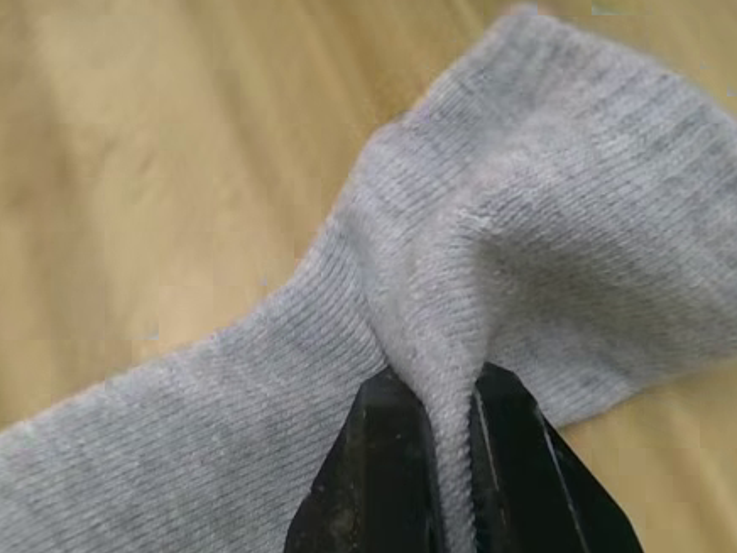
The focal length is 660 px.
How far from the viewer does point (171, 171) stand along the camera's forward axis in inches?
5.06

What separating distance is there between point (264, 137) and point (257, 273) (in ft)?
0.100

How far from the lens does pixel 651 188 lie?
0.292ft

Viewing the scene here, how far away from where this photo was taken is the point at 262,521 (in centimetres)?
8.4

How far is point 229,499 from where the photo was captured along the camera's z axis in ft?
0.274

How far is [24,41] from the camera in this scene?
0.137 meters

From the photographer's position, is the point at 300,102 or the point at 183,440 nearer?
the point at 183,440

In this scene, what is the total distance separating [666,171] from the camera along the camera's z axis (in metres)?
0.090

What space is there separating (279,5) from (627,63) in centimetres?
8.1

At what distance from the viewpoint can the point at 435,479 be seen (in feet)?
0.225

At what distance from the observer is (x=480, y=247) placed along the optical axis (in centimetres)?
9.0

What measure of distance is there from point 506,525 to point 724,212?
0.180ft

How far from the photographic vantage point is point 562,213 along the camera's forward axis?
0.087 meters

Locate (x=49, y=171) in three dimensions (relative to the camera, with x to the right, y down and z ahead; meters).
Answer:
(-0.061, -0.020, 0.126)

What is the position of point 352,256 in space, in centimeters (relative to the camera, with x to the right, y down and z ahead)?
(-0.2, -0.3, 10.2)

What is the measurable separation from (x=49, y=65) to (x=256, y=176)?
0.161 feet

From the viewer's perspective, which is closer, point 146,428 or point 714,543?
point 146,428

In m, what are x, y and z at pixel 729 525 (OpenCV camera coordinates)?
(0.065, 0.045, 0.115)

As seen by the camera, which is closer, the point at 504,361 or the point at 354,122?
the point at 504,361

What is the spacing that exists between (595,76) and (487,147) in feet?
0.061

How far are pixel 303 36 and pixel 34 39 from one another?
2.17 inches
